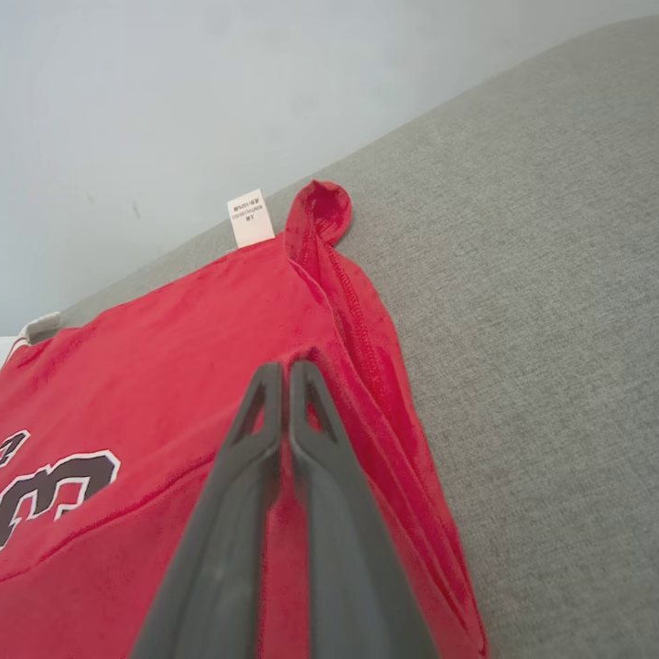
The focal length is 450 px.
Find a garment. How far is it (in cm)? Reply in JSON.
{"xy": [6, 524], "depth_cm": 22.1}
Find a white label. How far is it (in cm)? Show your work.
Position in the image: (247, 207)
Edge pixels: (243, 195), (256, 243)
Apparent size = √((256 - 243)² + (243 - 195)²) = 50 px
Physical size ≈ 3.3 cm
Distance = focal length · physical size / apparent size = 450 · 3.3 / 50 = 29.7 cm
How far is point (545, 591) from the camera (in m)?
0.123
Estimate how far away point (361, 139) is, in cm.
48.8
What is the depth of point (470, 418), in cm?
16.0
